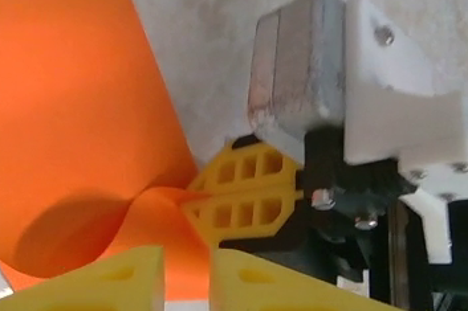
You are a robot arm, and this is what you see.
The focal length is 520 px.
Give the lateral move that would center the gripper on the paper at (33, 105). Report lengths in mm. Just the number. Positive means right.
-53
The paper: how far in front of the fingers, along the direction the hand points (mm)? Just the number.
89
